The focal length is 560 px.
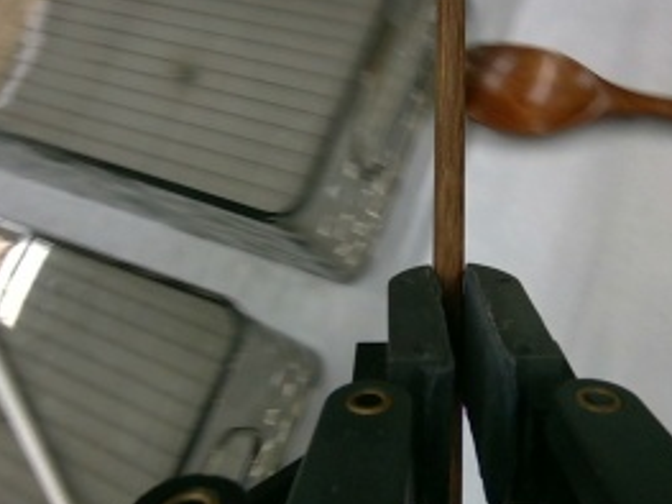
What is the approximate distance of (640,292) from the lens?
19.8cm

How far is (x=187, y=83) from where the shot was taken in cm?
29.3

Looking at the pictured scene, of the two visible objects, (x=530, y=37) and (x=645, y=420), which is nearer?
(x=645, y=420)

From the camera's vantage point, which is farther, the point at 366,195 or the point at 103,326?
the point at 103,326

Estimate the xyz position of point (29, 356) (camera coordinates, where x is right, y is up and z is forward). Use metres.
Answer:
(-0.139, -0.048, 0.269)

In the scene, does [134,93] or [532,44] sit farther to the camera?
[134,93]

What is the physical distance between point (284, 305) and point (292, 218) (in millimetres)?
82

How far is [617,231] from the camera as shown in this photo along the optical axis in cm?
20.8

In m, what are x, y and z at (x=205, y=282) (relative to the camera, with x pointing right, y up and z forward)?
(-0.057, -0.014, 0.255)

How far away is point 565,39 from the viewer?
0.241 meters

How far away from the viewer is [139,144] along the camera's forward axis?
29.0 cm

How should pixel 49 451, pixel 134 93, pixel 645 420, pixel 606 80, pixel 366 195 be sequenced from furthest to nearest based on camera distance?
pixel 134 93
pixel 49 451
pixel 606 80
pixel 366 195
pixel 645 420

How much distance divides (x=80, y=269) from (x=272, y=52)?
13.9cm

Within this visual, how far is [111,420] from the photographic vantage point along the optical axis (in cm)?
24.6

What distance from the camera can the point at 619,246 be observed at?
0.676ft

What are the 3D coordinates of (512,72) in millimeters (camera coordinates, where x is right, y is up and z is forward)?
(72, 73, 221)

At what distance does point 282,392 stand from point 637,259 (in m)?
0.143

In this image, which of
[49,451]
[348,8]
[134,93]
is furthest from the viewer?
[134,93]

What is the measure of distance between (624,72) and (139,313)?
0.780 feet

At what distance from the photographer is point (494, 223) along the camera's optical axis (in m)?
0.224

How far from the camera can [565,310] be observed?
205 mm

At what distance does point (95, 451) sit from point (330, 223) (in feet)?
0.486

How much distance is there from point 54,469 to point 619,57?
0.300 metres
